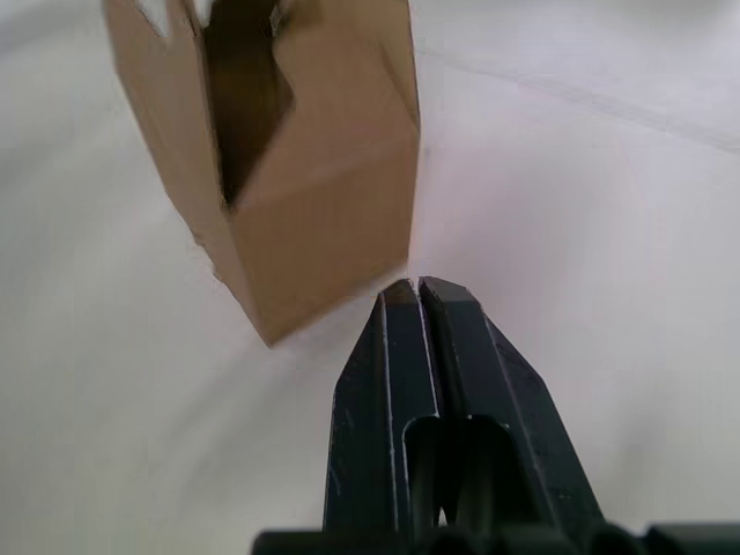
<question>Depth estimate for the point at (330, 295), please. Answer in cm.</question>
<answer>16.4</answer>
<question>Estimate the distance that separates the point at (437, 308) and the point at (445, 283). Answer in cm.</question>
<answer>1.2</answer>
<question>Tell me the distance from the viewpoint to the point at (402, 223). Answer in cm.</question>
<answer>16.5</answer>
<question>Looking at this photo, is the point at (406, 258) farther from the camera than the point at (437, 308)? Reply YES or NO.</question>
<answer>YES</answer>
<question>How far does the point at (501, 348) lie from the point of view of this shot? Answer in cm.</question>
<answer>7.0</answer>
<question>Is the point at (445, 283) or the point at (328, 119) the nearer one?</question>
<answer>point at (445, 283)</answer>
